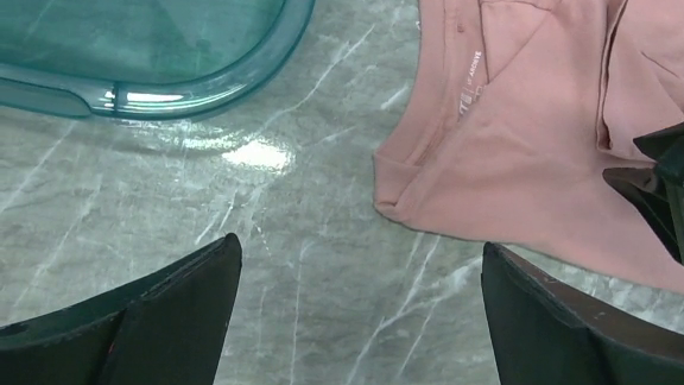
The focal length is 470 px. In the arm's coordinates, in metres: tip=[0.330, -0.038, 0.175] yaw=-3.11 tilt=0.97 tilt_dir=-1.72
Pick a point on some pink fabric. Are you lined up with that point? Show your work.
Pink fabric: at (558, 56)
Spot straight below the gripper: (306, 236)
Offset right in the picture ≈ 0.184 m
Offset up in the picture ≈ 0.138 m
Picture right, in the arm's axes = (cos(yaw), sin(yaw)) = (cos(-3.11), sin(-3.11)) = (-1.000, -0.032)
Picture up, in the arm's axes = (-sin(yaw), cos(yaw)) = (0.032, -1.000)
Move = offset right × picture right + offset up × picture up = 0.184 × (-1.000, -0.032) + 0.138 × (0.032, -1.000) = (-0.180, -0.144) m
Target = tip + move = (0.330, -0.038) + (-0.180, -0.144) = (0.150, -0.182) m
Length of the move = √((-0.180)² + (-0.144)²) = 0.231 m
Lined up (within 0.02 m)? 0.231 ≥ 0.02, so no
